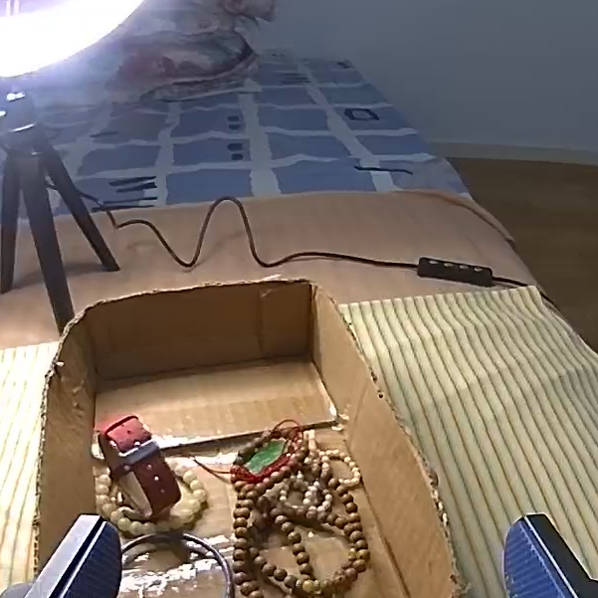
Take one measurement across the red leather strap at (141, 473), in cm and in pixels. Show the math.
Physical size ≈ 5.4 cm
Endpoints: (112, 422), (165, 514)
Size in pixels = √((165 − 112)² + (514 − 422)²) = 106 px
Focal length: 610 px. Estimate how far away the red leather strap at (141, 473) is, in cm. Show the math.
Distance = focal length × physical size ÷ size in pixels = 610 × 5.4 ÷ 106 = 31.1 cm
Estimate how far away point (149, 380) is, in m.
0.411
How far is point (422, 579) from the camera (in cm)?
27.4
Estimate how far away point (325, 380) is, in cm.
40.3
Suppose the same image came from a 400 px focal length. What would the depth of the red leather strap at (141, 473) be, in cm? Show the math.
Distance = focal length × physical size ÷ size in pixels = 400 × 5.4 ÷ 106 = 20.4 cm
